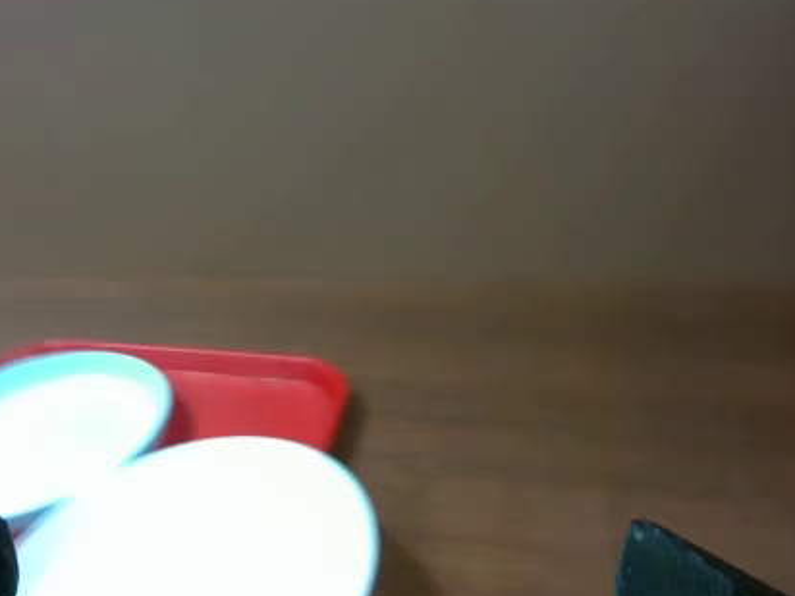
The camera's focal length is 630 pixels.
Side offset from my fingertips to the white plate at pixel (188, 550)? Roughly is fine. 7 cm left
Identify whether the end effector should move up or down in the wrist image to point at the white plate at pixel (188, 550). down
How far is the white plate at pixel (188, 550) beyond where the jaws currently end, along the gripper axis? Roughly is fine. ~17 cm
